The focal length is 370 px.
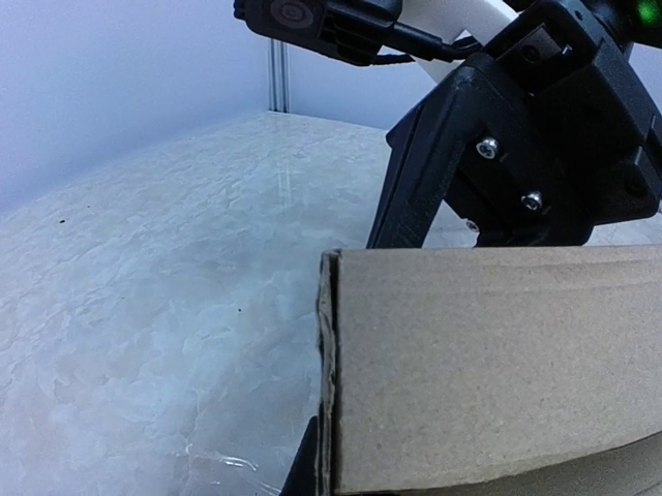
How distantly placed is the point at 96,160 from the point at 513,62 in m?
0.570

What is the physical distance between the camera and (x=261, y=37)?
643 millimetres

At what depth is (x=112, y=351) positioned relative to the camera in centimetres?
18.8

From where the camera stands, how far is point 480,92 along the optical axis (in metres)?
0.088

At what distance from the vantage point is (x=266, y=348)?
0.650ft

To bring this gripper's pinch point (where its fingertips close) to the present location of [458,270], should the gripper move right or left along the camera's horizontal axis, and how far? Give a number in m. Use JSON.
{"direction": "right", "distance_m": 0.023}

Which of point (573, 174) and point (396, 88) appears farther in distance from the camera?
point (396, 88)

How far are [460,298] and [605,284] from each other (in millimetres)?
35

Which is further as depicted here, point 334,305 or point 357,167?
point 357,167

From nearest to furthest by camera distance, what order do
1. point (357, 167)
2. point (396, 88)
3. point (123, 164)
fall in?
point (357, 167) < point (123, 164) < point (396, 88)

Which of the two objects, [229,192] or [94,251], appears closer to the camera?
[94,251]

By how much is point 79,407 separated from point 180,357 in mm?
68

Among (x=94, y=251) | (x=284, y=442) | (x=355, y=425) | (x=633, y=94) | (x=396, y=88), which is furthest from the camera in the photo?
(x=396, y=88)

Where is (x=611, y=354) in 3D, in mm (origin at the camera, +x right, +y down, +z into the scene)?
(48, 18, 48)

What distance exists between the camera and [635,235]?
0.302 metres

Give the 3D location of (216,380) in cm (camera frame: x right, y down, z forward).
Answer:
(-6.1, 7.0, 17.8)

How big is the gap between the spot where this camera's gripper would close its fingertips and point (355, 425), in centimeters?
5.7

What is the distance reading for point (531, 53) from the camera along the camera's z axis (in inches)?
3.40

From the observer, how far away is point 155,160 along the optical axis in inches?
18.22

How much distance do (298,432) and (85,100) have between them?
0.528m

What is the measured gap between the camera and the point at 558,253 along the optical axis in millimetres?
71

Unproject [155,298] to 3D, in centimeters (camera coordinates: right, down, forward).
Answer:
(-12.2, 3.4, 23.1)

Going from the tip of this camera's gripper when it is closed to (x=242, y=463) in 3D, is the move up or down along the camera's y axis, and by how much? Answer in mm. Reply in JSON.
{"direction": "down", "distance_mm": 45}

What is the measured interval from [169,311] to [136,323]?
24mm

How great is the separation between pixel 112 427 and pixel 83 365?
0.053m

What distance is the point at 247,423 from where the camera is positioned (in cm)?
15.8

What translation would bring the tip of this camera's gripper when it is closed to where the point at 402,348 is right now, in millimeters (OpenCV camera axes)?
(10, -35, -40)
